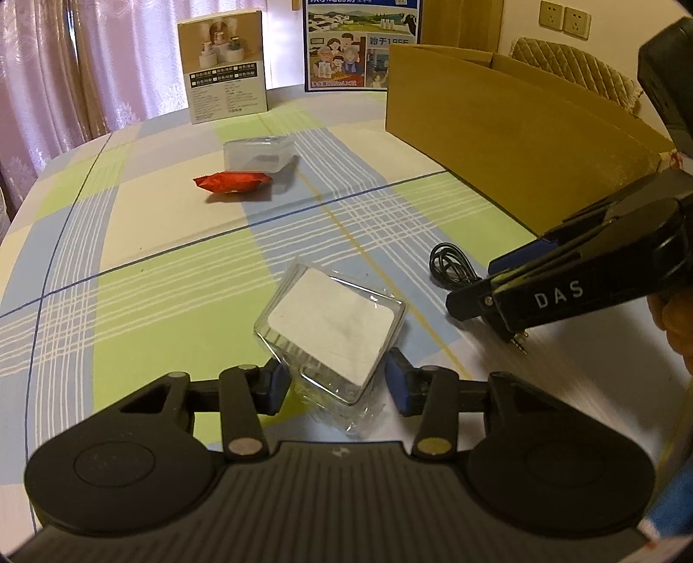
Prompt: Determine the distance from the spot at [416, 146] to the spot at [328, 214].
Options: 175 millimeters | 93 millimeters | 328 millimeters
Response: 175 millimeters

Prompt: I'd like to know which is nearer the camera: the spot at [69, 247] or the spot at [442, 149].
Options: the spot at [69, 247] | the spot at [442, 149]
Response: the spot at [69, 247]

Prompt: Which has the larger depth value, the spot at [416, 146] or the spot at [328, 214]?
Options: the spot at [416, 146] | the spot at [328, 214]
Response: the spot at [416, 146]

Prompt: Is the spot at [66, 320] or is the spot at [377, 418] the farther one from the camera?
Options: the spot at [66, 320] | the spot at [377, 418]
Response: the spot at [66, 320]

Prompt: Where along the depth axis is the spot at [551, 244], counting from the camera?
Options: 16 millimeters | 34 millimeters | 166 millimeters | 76 millimeters
Response: 166 millimeters

Prompt: So how far is the spot at [66, 320] from the spot at [69, 247]?
Options: 24 millimeters | 104 millimeters | 50 millimeters
Response: 104 millimeters

Prompt: Estimate the real-world distance between the spot at [442, 149] and the spot at [377, 418].
Options: 144 millimeters | 293 millimeters
Response: 293 millimeters

